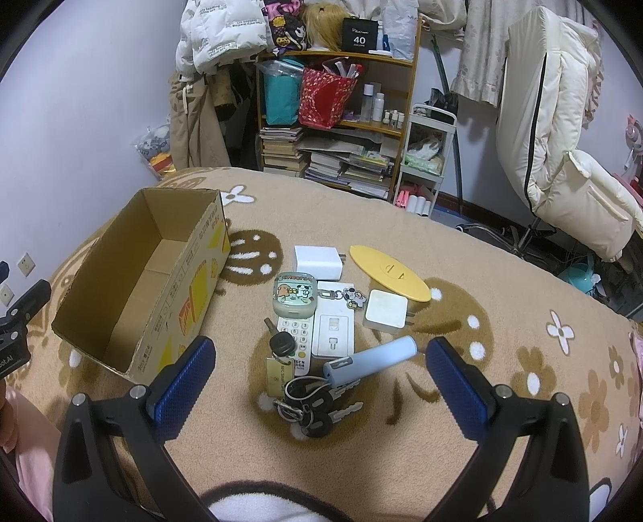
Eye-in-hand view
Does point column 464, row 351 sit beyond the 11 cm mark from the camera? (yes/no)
yes

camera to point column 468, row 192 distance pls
about 114.3 cm

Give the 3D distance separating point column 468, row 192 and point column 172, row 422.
about 145.8 cm

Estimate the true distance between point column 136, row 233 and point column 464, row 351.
about 48.7 cm

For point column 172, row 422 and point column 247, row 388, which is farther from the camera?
point column 247, row 388

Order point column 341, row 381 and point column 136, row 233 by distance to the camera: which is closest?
point column 341, row 381

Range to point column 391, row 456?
about 19.1 cm

